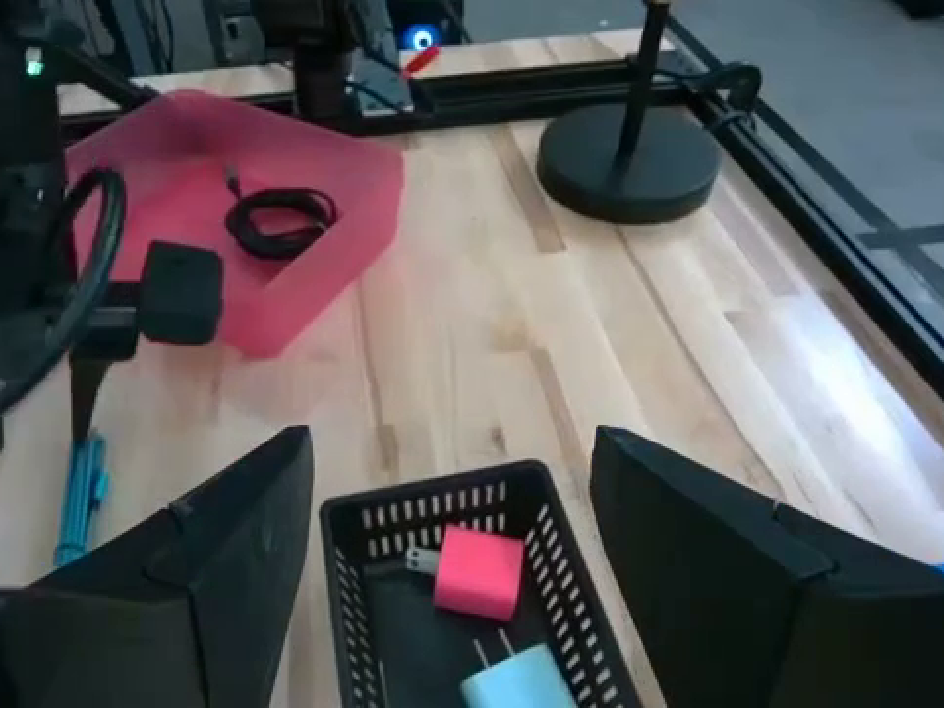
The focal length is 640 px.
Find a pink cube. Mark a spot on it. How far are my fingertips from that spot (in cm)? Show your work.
Where the fingertips would meet: at (466, 459), depth ≈ 10.9 cm
Pink cube: at (476, 573), depth ≈ 30.6 cm
Ahead = object depth - fingertip depth = 30.6 - 10.9 = 19.7 cm
Right of the fingertips ≈ 2.4 cm
Down from the fingertips ≈ 8.8 cm
Straight-line distance = √(ahead² + right² + down²) = √(19.7² + 2.4² + 8.8²) = 21.7 cm
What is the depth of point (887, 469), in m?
0.369
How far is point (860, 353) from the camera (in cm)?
42.7
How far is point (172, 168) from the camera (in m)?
0.598
